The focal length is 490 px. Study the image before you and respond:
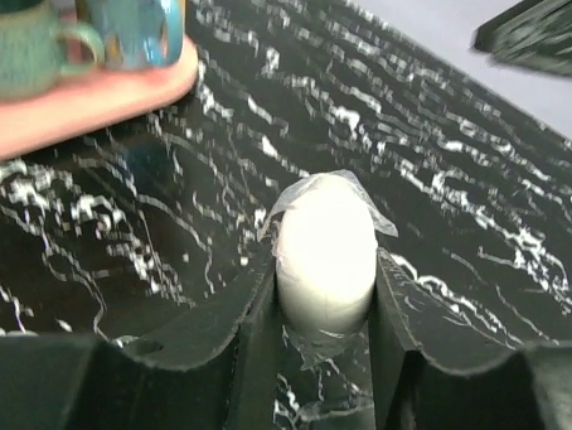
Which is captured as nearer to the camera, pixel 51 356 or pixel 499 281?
pixel 51 356

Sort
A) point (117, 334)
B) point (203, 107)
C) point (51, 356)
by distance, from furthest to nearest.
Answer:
point (203, 107) > point (117, 334) > point (51, 356)

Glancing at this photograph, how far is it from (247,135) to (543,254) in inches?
13.53

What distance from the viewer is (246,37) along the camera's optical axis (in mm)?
686

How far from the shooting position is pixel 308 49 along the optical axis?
0.694 m

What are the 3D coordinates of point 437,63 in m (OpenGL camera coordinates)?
(0.238, 0.237, -0.743)

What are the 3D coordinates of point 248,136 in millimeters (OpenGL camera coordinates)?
(-40, 86, -542)

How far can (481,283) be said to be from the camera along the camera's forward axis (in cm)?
46.0

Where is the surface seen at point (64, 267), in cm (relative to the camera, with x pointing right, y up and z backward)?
(-17.1, -4.1, -39.9)

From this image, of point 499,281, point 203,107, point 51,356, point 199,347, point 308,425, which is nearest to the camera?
point 51,356

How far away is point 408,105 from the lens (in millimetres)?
645

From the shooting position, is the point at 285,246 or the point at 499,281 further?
the point at 499,281

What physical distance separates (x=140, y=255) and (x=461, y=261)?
29.8 centimetres

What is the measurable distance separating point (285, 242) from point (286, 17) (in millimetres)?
706

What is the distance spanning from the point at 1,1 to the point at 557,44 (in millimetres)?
478

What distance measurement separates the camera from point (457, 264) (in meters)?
0.471

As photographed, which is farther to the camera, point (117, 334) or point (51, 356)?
point (117, 334)

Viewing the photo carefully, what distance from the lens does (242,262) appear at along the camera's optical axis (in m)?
0.430

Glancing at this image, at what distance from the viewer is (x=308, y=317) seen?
11.6 centimetres

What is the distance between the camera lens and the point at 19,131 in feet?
1.476

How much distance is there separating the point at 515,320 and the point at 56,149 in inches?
18.06

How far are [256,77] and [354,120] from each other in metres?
0.137

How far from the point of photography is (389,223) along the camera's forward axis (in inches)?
18.59
